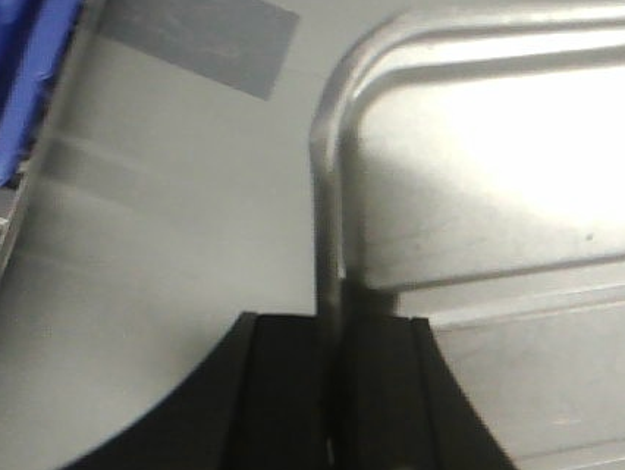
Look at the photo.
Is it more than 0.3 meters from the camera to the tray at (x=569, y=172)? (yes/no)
no
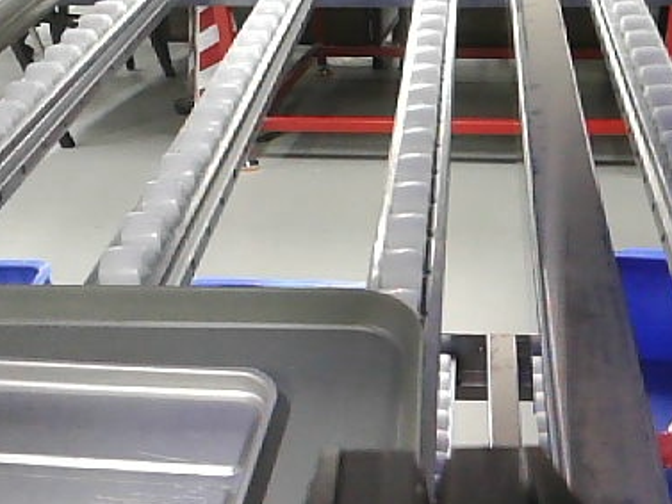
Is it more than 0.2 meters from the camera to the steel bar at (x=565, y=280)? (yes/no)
yes
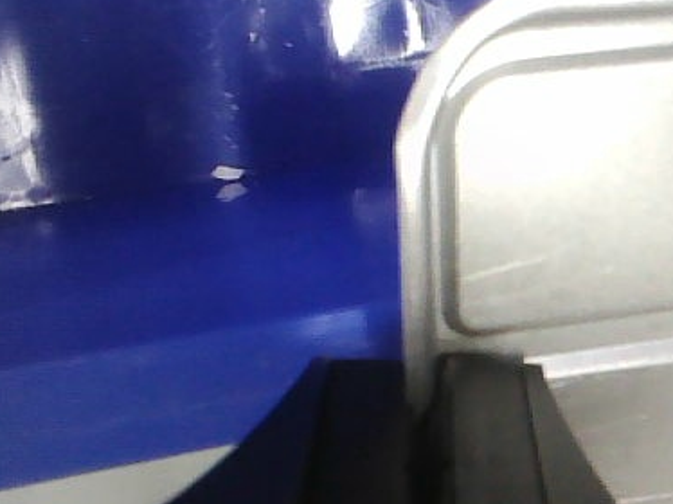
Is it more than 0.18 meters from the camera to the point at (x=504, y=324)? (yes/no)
no
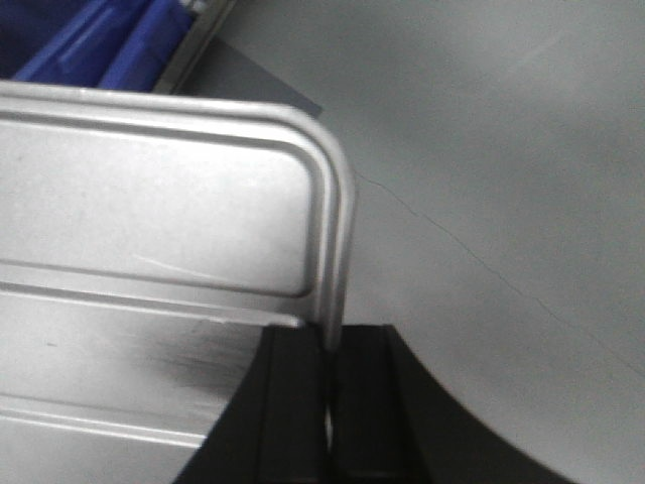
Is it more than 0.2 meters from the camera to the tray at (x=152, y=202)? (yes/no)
no
